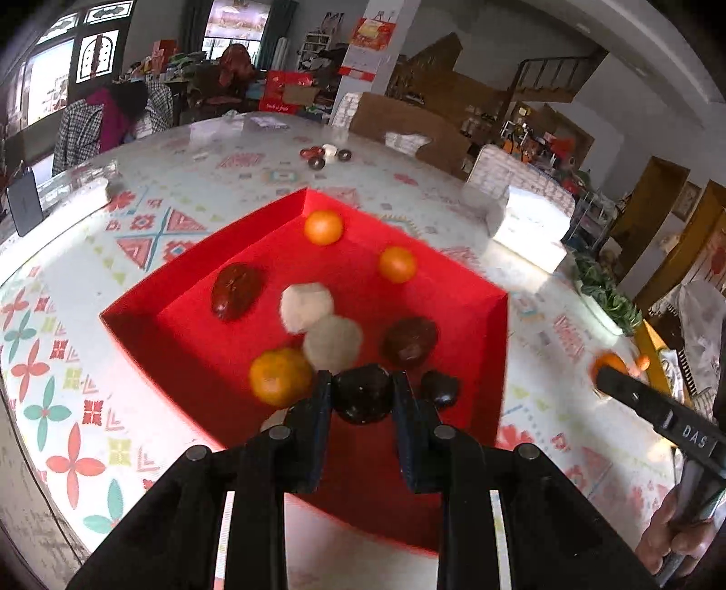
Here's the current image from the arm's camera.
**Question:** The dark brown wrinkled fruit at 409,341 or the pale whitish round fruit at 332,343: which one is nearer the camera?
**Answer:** The pale whitish round fruit is closest.

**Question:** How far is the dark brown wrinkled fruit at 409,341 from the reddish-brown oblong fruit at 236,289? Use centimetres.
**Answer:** 11.9 cm

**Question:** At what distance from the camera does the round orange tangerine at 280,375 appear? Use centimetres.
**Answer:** About 13.5 cm from the camera.

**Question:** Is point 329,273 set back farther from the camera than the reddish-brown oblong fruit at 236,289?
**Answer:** Yes

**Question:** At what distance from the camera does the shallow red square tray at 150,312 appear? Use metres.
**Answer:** Its depth is about 0.152 m.

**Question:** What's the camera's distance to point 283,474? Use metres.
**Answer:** I'd say 0.062 m.

